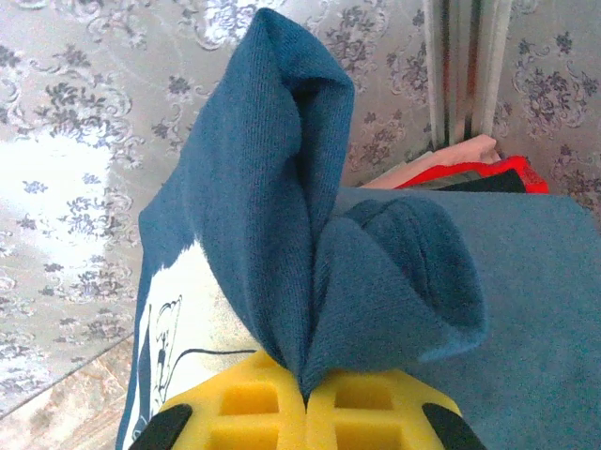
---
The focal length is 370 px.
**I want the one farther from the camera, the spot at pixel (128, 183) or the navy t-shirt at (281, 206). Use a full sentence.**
When the spot at pixel (128, 183) and the navy t-shirt at (281, 206) are compared by camera distance, the farther is the spot at pixel (128, 183).

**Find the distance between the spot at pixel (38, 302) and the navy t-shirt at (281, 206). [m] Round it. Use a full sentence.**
Taking depth into account, the spot at pixel (38, 302) and the navy t-shirt at (281, 206) are 0.33 m apart.

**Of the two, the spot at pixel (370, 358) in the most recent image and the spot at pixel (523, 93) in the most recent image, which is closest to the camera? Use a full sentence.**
Weighing the spot at pixel (370, 358) in the most recent image against the spot at pixel (523, 93) in the most recent image for camera distance, the nearer is the spot at pixel (370, 358) in the most recent image.

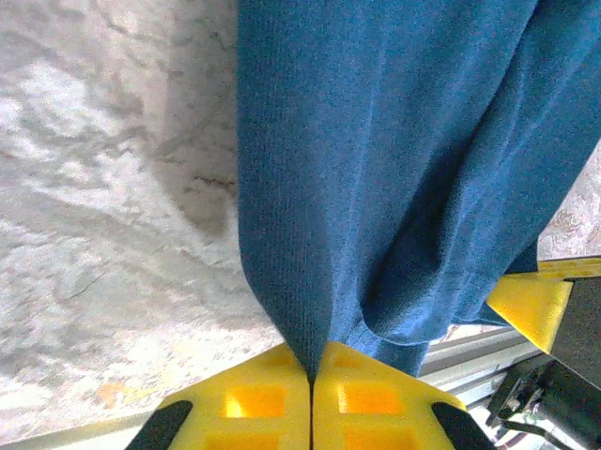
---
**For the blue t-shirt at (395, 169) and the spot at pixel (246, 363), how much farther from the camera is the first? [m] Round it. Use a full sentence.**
Taking the spot at pixel (246, 363) as the reference, the blue t-shirt at (395, 169) is farther away by 0.04 m.

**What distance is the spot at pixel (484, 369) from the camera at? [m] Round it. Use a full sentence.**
The spot at pixel (484, 369) lies at roughly 0.29 m from the camera.

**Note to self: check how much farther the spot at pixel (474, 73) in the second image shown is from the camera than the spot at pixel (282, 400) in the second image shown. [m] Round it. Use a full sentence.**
The offset in depth of the spot at pixel (474, 73) in the second image shown relative to the spot at pixel (282, 400) in the second image shown is 0.05 m.

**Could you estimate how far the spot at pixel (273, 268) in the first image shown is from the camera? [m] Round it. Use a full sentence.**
From the lens, the spot at pixel (273, 268) in the first image shown is about 0.07 m away.

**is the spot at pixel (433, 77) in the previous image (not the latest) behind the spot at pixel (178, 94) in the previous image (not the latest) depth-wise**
yes

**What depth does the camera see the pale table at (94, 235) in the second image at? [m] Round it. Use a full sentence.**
The distance between the lens and the pale table at (94, 235) in the second image is 0.08 m.

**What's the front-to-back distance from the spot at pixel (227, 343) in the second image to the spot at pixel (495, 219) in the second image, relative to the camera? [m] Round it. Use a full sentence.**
Relative to the spot at pixel (227, 343) in the second image, the spot at pixel (495, 219) in the second image is further back by 0.05 m.

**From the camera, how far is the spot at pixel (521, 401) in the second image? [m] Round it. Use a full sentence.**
The depth of the spot at pixel (521, 401) in the second image is 0.37 m.

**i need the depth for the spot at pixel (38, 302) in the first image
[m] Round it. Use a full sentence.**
From the lens, the spot at pixel (38, 302) in the first image is about 0.31 m away.

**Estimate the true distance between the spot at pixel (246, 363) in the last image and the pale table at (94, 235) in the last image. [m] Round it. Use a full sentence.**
As the crow flies, the spot at pixel (246, 363) in the last image to the pale table at (94, 235) in the last image is 0.04 m.

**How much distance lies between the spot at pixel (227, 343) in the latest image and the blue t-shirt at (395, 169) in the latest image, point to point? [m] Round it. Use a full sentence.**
distance from the spot at pixel (227, 343) in the latest image to the blue t-shirt at (395, 169) in the latest image is roughly 0.08 m

